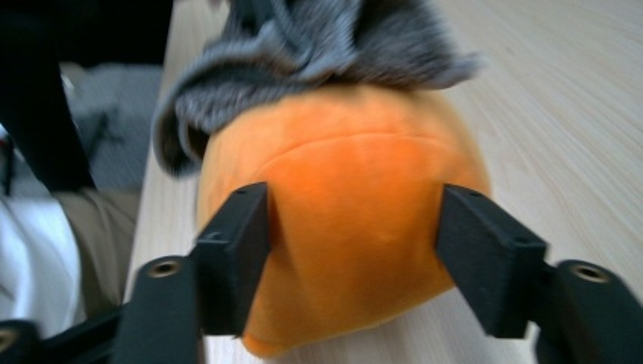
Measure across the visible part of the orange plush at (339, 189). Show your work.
True size ≈ 7.3 cm
Opposite edges: (307, 91), (383, 320)
Size in the image = √((383 - 307)² + (320 - 91)²) = 241 px
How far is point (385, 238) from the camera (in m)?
0.090
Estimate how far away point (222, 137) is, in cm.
10.8
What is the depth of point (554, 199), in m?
0.212
